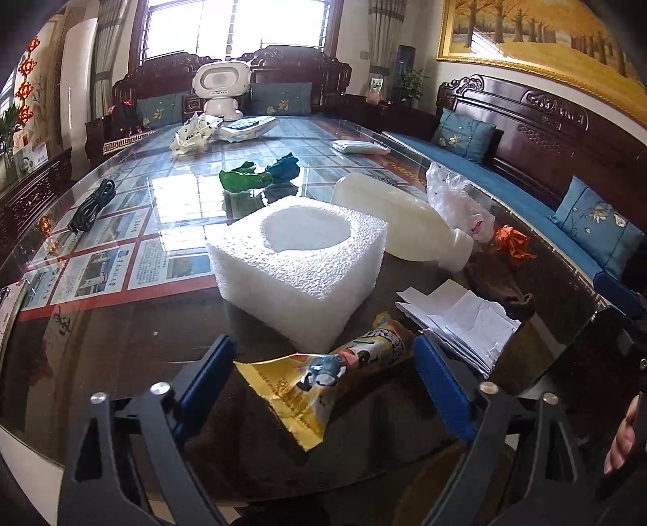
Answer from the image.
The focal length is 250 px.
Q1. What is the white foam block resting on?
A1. The white foam block is resting on the dark glass-topped table.

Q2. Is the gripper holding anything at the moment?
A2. No, its blue-tipped jaws are open and hold nothing.

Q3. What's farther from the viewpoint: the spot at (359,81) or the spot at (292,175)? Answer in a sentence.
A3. Of the spot at (359,81) and the spot at (292,175), the one sitting further away is the spot at (359,81).

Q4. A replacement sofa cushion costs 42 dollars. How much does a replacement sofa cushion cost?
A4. 42 dollars

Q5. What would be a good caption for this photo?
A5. A gripper reaches toward a cluttered glass-topped table in a living room with carved wooden sofas.

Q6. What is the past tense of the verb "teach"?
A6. Taught

